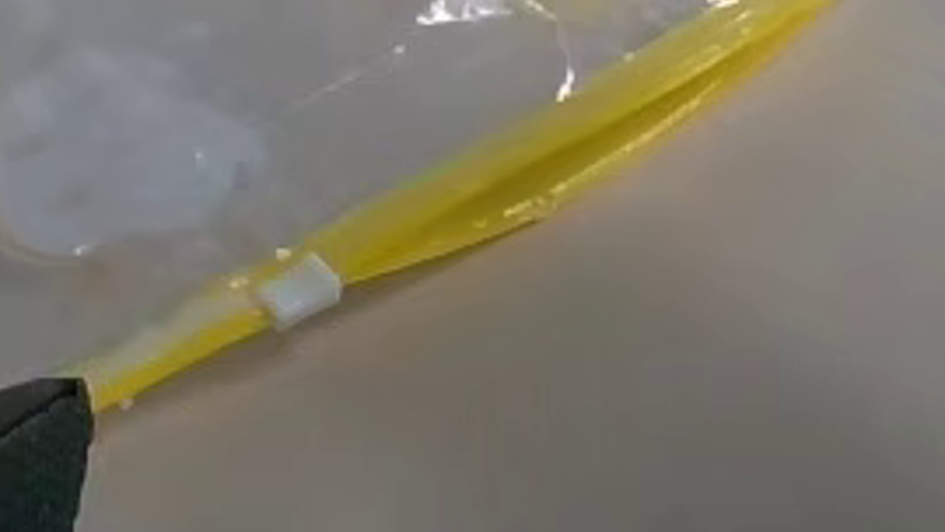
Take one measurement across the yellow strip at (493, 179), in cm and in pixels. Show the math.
Real size ~ 1.5 cm
Edge pixels: (476, 149), (520, 225)
Size in pixels = sqrt((520 - 476)**2 + (225 - 149)**2) = 88 px
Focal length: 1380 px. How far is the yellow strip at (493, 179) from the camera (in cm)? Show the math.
Depth = focal length * real size / size in pixels = 1380 * 1.5 / 88 = 23.5 cm
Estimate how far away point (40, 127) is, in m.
0.22
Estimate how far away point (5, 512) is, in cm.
8.4
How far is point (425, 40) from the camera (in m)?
0.25
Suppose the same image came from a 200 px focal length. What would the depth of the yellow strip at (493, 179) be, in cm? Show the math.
Depth = focal length * real size / size in pixels = 200 * 1.5 / 88 = 3.4 cm
